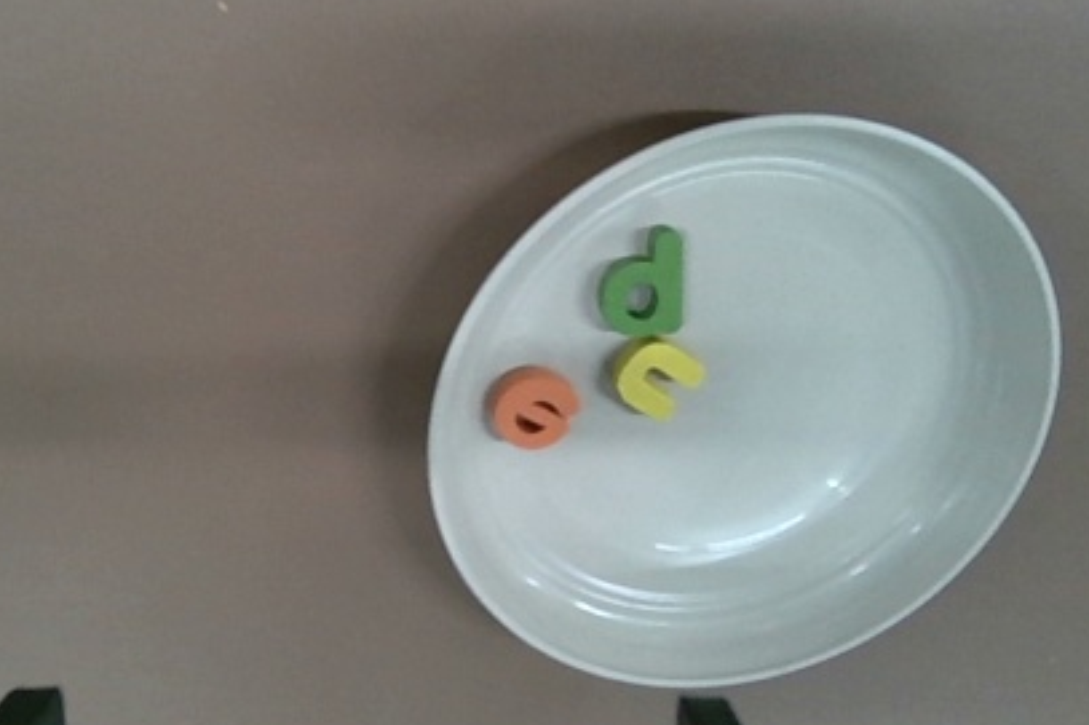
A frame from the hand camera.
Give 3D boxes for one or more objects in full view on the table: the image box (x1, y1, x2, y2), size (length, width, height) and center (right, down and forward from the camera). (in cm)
white plate: [428, 115, 1060, 688]; [19.5, 19.0, 2.2]; [6.1, 1.9, 33.7] cm

